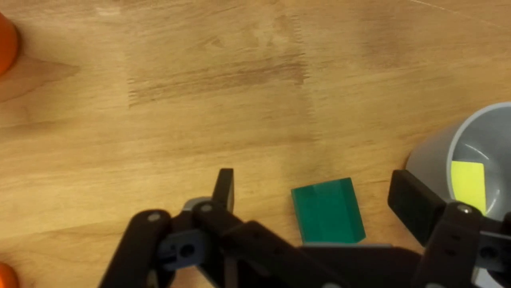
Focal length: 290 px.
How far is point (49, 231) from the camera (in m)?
0.198
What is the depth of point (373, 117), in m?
0.221
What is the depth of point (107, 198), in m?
0.203
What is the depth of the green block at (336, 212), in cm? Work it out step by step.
Actual size ≈ 3.7 cm
Opposite edges: (298, 221), (358, 208)
Size in the image = √((358 − 298)² + (221 − 208)²) = 61 px
Distance = focal length × actual size ÷ size in the image = 290 × 3.7 ÷ 61 = 17.6 cm
